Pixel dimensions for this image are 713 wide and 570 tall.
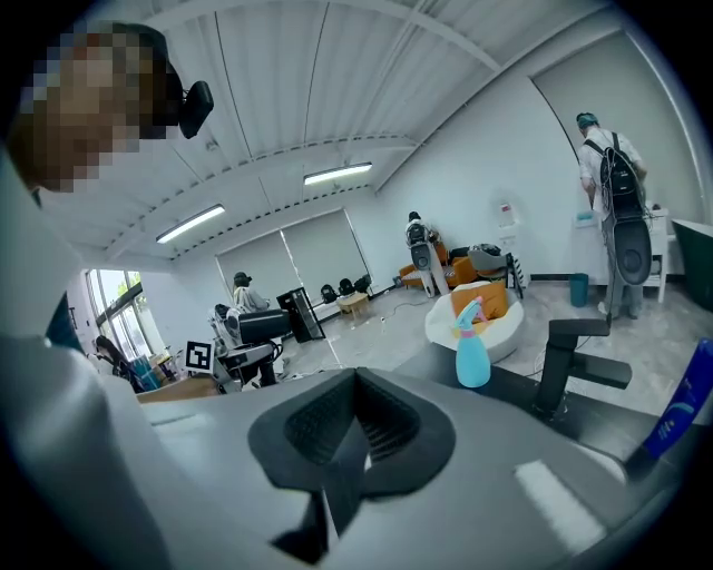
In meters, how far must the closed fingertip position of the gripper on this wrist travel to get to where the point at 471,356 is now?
0.36

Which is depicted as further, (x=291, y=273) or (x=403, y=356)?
(x=291, y=273)

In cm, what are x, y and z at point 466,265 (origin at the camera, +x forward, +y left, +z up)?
(246.9, -179.6, 31.0)

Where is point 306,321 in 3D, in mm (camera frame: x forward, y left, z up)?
(3181, 965, -719)

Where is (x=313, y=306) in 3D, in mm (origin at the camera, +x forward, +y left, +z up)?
(4260, 1105, -577)

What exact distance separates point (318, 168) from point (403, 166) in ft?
6.28

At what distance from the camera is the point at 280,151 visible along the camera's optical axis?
185.9 cm

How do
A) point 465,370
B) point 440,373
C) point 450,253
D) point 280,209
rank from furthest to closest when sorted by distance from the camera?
point 280,209
point 450,253
point 440,373
point 465,370

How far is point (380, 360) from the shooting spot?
6.043ft

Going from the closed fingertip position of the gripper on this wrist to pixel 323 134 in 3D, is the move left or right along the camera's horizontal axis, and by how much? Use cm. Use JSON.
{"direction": "left", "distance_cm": 44.3}

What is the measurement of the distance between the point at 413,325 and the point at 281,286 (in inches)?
127.55

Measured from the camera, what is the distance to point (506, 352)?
1041 mm

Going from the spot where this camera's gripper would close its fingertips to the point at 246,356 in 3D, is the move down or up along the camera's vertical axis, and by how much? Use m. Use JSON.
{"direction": "down", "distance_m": 0.100}

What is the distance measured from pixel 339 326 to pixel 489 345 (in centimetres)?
278.3

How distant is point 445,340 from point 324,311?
3.31 meters

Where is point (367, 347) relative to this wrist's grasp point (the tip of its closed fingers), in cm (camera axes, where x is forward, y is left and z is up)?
(212.9, -15.4, -82.2)

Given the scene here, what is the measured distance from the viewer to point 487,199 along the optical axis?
2.04 m

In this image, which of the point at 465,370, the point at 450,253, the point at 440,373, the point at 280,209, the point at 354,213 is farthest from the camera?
the point at 354,213

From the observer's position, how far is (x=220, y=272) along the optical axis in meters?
3.48

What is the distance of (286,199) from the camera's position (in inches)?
132.30

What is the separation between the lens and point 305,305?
3.15 m

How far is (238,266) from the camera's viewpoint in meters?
3.70

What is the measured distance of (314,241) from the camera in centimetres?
421.4

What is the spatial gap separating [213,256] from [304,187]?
2.78m

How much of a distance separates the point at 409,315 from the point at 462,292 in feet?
3.83

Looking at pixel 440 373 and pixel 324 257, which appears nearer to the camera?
pixel 440 373

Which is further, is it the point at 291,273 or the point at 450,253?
the point at 291,273
